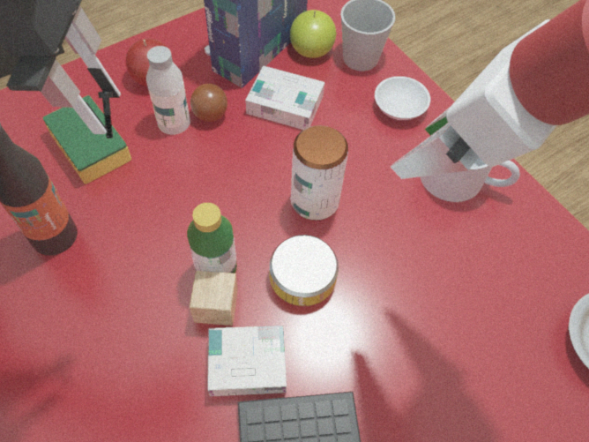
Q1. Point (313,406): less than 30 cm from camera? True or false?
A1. False.

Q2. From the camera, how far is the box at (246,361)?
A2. That's 66.2 cm.

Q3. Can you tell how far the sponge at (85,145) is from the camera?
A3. Roughly 80.1 cm.

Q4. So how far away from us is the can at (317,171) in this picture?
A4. I'd estimate 69.5 cm.

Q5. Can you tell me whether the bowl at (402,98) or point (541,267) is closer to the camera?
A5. Point (541,267) is closest.

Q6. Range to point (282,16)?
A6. 89.6 cm.

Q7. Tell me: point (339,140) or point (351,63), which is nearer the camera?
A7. Should be point (339,140).

